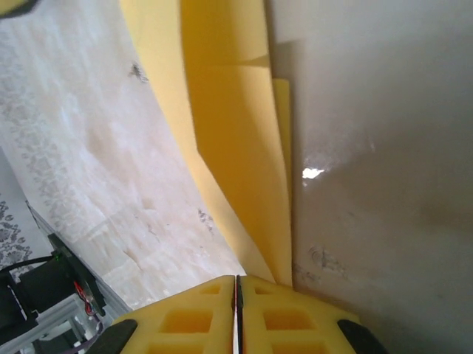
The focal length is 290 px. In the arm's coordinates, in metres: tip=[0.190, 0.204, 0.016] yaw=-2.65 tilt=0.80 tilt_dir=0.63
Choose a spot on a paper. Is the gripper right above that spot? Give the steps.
Paper: at (202, 49)
Spot straight below the gripper: (253, 277)
Offset right in the image ≈ -0.009 m
Offset up in the image ≈ 0.070 m
Image right, in the arm's axes = (cos(yaw), sin(yaw)) = (cos(-2.65), sin(-2.65)) = (-0.882, -0.472)
Image up, in the arm's axes = (-sin(yaw), cos(yaw)) = (0.472, -0.882)
Move = offset right × image right + offset up × image up = -0.009 × (-0.882, -0.472) + 0.070 × (0.472, -0.882) = (0.041, -0.057) m
Target = tip + move = (0.190, 0.204) + (0.041, -0.057) = (0.231, 0.147) m
Length of the move = √(0.041² + (-0.057)²) = 0.070 m
Lined up (within 0.02 m)? 0.070 ≥ 0.02, so no
